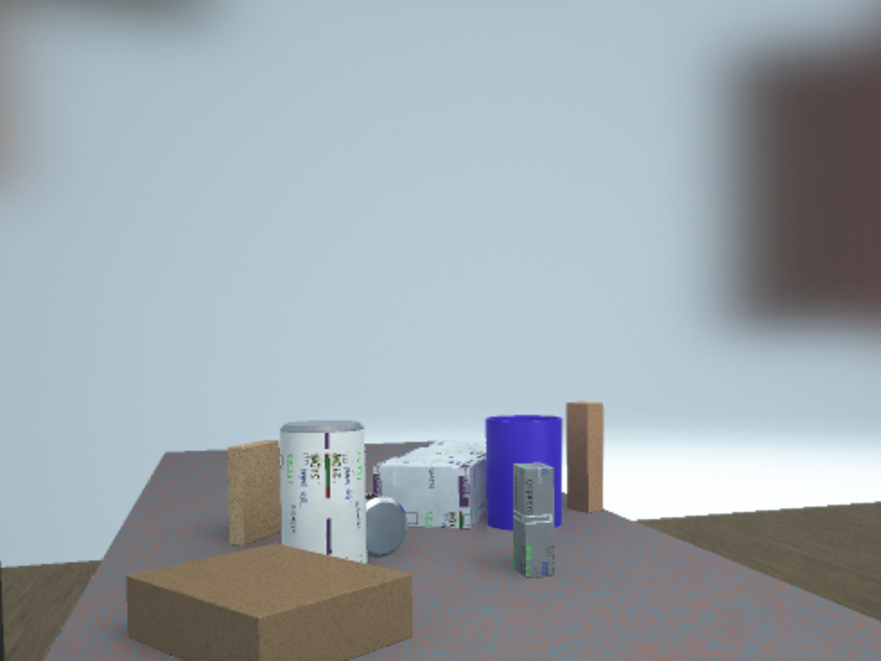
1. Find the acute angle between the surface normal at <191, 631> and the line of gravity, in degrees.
Approx. 90 deg.
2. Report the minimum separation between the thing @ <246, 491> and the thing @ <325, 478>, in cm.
Approx. 11cm.
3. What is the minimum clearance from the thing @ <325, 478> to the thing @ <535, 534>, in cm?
Approx. 12cm.
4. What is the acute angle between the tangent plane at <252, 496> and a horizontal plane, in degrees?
Approx. 90 deg.
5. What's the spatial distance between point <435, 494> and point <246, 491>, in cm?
Approx. 18cm.
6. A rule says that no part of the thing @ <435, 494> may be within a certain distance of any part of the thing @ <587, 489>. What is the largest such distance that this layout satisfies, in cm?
Approx. 8cm.
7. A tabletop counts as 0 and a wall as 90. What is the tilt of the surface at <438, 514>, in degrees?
Approx. 90 deg.
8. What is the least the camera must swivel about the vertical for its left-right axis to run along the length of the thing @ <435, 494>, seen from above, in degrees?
Approx. 74 deg.
